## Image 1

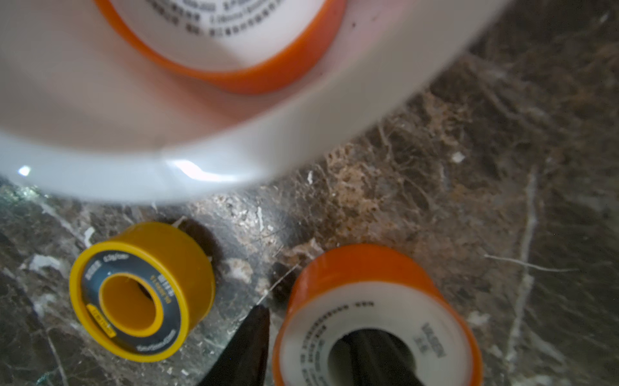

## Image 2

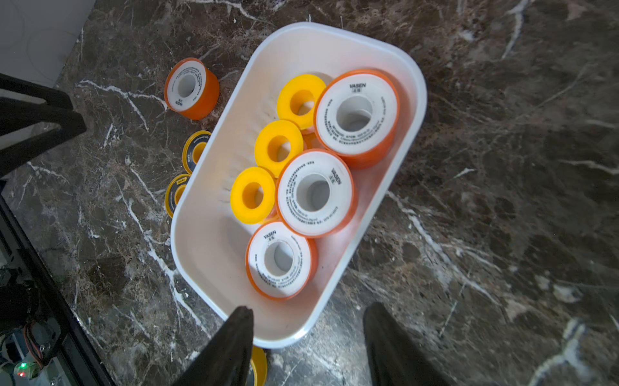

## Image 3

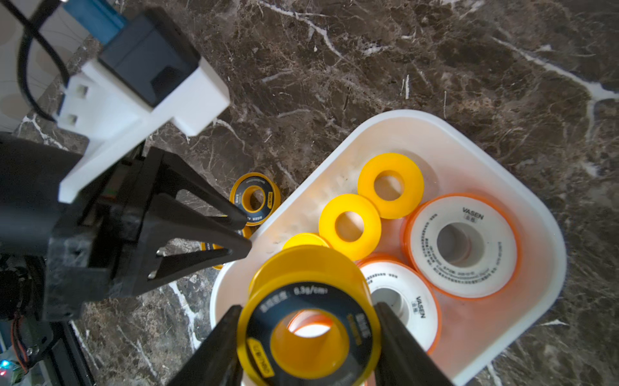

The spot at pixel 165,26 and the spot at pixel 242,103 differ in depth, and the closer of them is the spot at pixel 165,26.
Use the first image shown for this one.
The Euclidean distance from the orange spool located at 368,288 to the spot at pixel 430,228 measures 4 centimetres.
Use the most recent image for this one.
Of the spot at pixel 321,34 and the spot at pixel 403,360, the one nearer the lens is the spot at pixel 403,360.
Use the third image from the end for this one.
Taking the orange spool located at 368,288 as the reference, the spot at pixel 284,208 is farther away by 2 centimetres.
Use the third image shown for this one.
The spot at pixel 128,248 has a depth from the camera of 12 centimetres.
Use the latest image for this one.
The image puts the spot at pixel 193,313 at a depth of 26 centimetres.
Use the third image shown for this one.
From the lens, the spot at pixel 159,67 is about 9 centimetres away.
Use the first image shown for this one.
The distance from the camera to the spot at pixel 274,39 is 6 centimetres.
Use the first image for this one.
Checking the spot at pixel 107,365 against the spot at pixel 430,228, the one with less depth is the spot at pixel 430,228.
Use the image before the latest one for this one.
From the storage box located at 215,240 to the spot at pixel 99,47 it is 45 centimetres.
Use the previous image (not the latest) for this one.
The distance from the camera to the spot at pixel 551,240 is 17 centimetres.
